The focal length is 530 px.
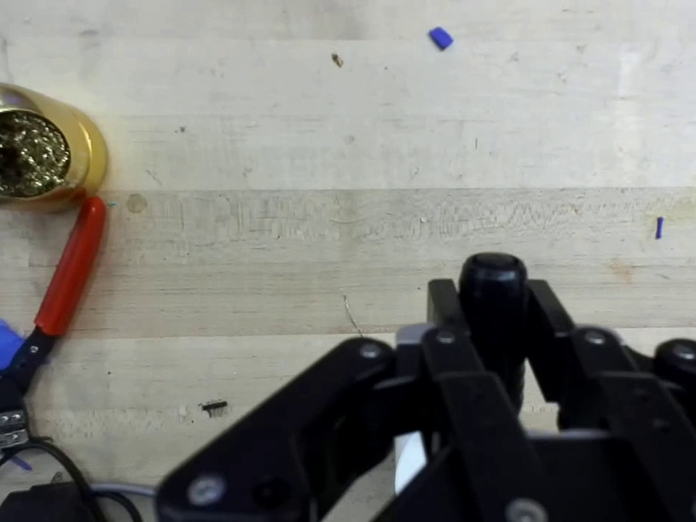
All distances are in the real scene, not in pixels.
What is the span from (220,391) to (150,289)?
0.078 m

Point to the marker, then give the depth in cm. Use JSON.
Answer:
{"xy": [496, 319], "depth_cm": 15.3}

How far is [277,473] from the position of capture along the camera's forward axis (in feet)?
0.285

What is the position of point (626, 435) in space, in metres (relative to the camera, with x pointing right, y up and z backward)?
(0.046, -0.029, -0.085)

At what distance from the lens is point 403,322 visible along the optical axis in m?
0.342

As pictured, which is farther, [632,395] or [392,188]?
[392,188]

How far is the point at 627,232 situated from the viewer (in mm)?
332

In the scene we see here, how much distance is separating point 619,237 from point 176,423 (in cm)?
31.1

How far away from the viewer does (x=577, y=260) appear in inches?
13.18

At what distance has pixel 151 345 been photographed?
0.349m

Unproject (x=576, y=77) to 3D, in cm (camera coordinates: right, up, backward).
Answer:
(14.4, 11.6, -32.6)

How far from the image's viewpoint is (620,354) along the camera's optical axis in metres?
0.117

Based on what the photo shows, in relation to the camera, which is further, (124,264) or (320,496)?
(124,264)

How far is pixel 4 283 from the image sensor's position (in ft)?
1.148

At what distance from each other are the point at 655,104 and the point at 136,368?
37.2 cm

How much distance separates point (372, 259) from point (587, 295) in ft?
0.469

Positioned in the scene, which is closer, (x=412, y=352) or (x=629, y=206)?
(x=412, y=352)

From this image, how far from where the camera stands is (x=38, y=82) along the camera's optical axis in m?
0.339
